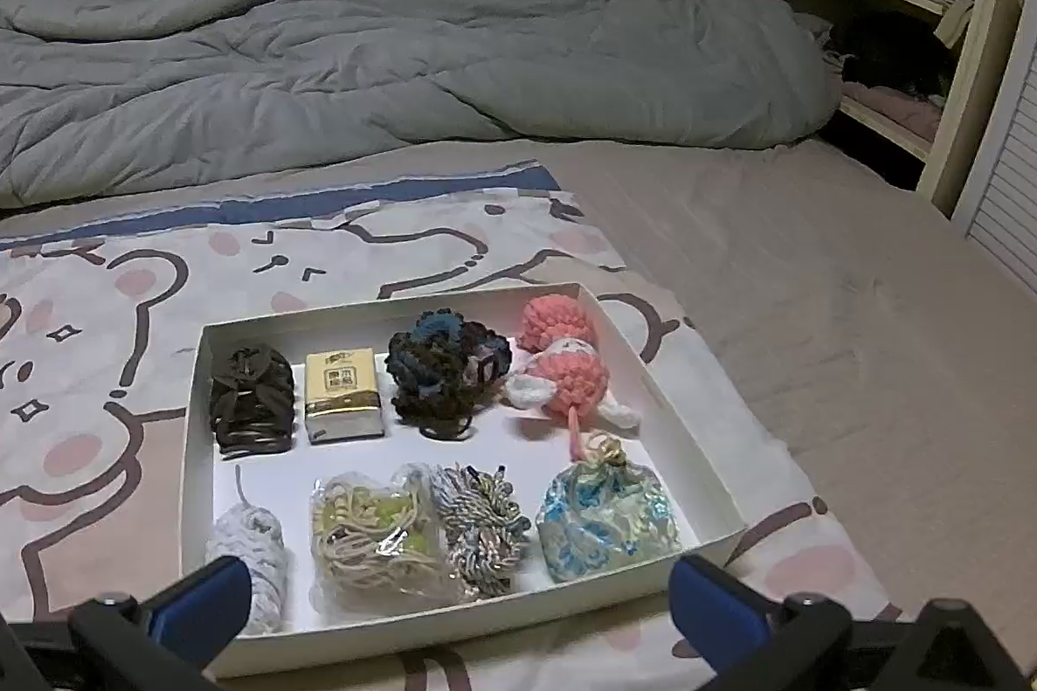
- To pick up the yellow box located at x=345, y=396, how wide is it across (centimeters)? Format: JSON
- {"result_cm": 5.3}
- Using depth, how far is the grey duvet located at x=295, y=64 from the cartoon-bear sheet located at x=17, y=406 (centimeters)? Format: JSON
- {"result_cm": 66.7}
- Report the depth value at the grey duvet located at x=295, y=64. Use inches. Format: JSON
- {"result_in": 34.1}
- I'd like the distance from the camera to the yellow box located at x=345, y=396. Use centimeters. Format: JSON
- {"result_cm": 45.8}
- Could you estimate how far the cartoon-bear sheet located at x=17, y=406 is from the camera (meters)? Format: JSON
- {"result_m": 0.456}
